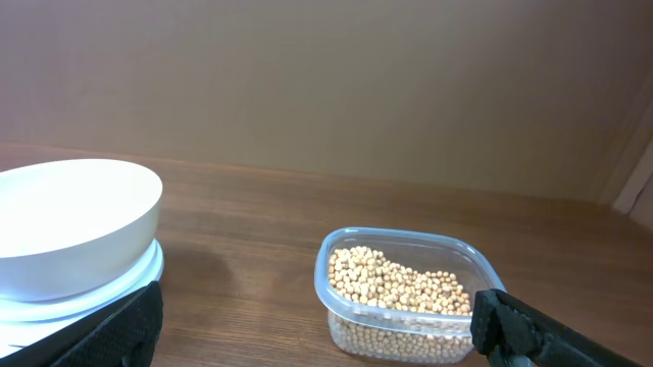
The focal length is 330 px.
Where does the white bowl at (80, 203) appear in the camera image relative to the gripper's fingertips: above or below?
Above.
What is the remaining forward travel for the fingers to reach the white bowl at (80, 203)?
Roughly 240 millimeters.
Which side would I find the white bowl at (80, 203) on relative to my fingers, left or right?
Left.
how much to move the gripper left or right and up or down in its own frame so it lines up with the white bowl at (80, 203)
Left 265 millimeters, down 96 millimeters.
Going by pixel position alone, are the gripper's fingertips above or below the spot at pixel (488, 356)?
Above.
